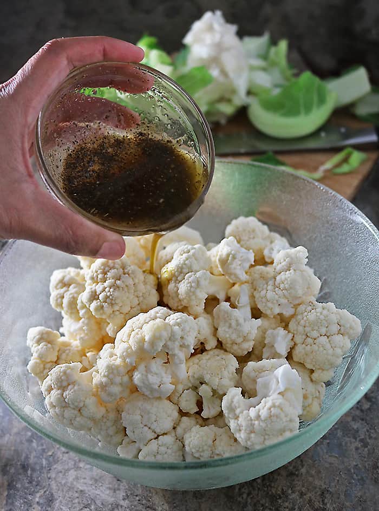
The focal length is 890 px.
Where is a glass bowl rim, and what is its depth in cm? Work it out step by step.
Location: (67, 200)
Opposite edges: (36, 153), (211, 138)
Apparent size = √((211 - 36)² + (153 - 138)²) = 176 px
Physical size ≈ 10.0 cm
Depth = focal length · physical size / apparent size = 890 · 10.0 / 176 = 50.6 cm
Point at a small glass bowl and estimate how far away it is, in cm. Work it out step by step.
Location: (121, 116)
Opposite edges: (41, 112), (212, 142)
Apparent size = √((212 - 41)² + (142 - 112)²) = 174 px
Physical size ≈ 10.3 cm
Depth = focal length · physical size / apparent size = 890 · 10.3 / 174 = 52.7 cm
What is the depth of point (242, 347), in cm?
52.4
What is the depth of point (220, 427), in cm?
50.1
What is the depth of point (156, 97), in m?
0.541
